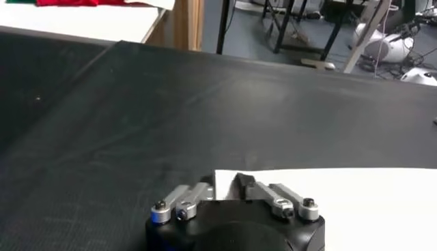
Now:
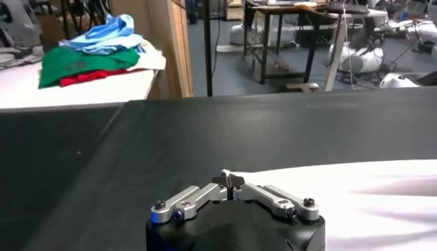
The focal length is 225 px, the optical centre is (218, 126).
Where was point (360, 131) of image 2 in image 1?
[409, 138]
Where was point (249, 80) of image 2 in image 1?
[263, 45]
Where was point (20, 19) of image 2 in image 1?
out of view
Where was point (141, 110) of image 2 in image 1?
[134, 56]
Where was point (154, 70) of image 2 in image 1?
[159, 9]
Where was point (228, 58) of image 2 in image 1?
[245, 17]
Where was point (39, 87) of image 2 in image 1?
[7, 1]
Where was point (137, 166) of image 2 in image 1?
[112, 132]
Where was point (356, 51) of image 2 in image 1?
[385, 36]
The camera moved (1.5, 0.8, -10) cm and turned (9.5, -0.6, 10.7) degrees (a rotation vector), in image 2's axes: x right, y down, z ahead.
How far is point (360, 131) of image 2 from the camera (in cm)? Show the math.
In image 1: (409, 138)
Lens distortion: small
Without the rotation = (409, 138) rotated by (-9.5, 0.6, -10.7) degrees = (417, 139)
Disparity in x = 417 - 360 = 57 px
Pixels from centre = 417 - 218 = 199 px
Depth = (focal length · move right - pixels from centre · move ahead) / disparity = (225 · 1.5 - 199 · (-10)) / 57 = (337.5 - (-1990)) / 57 = 2327.5 / 57 = 40.8 cm
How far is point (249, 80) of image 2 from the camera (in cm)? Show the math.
In image 1: (263, 45)
Lens distortion: small
Without the rotation = (263, 45) rotated by (-9.5, 0.6, -10.7) degrees = (252, 78)
Disparity in x = 252 - 249 = 3 px, too small to triangulate
Estimated depth ≈ 260.2 cm
